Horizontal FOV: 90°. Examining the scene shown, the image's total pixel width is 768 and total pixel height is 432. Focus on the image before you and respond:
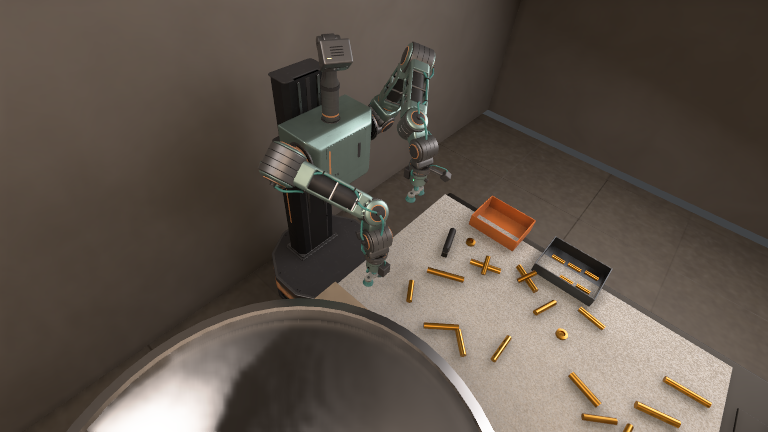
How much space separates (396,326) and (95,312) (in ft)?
4.36

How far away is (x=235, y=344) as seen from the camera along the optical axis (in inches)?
33.66

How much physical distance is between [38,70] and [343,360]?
108.6 cm

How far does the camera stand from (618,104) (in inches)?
112.48

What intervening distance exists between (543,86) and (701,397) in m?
2.63

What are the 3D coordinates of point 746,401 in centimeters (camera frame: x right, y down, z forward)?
(106.6, 54.6, 112.7)

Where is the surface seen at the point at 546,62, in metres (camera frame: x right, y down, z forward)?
(1.291, -1.219, 3.045)

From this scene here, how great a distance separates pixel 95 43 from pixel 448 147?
2.47 m

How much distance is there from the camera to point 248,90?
4.984 feet

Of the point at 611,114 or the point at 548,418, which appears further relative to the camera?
the point at 611,114

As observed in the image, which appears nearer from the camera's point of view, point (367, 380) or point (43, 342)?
point (367, 380)

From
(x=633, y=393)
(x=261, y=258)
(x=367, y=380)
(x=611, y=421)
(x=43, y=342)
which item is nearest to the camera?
(x=367, y=380)

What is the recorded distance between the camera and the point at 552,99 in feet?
10.38

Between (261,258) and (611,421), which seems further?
(261,258)

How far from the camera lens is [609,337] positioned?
123.3 cm

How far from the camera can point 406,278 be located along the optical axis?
1332 millimetres

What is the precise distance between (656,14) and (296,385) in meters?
3.02

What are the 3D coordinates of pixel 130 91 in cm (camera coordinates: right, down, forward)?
(-79.2, -38.9, 119.7)

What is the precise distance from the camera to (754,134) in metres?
2.43

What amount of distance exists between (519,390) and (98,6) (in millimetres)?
1567

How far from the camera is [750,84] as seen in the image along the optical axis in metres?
2.33

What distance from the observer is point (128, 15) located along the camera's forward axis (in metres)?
1.09

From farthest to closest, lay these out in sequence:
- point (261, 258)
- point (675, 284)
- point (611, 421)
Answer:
point (675, 284) → point (261, 258) → point (611, 421)
